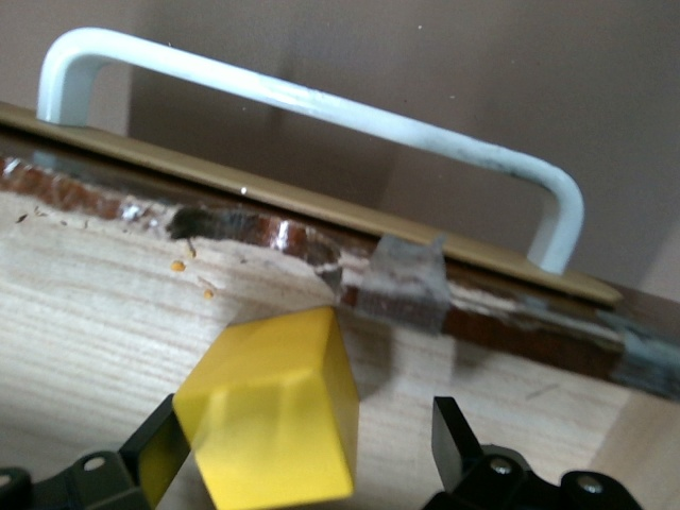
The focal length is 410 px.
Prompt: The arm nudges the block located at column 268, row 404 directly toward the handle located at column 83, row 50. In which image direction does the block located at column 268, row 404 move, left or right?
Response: Left.

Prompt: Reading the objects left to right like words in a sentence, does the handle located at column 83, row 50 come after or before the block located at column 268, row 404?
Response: Before.

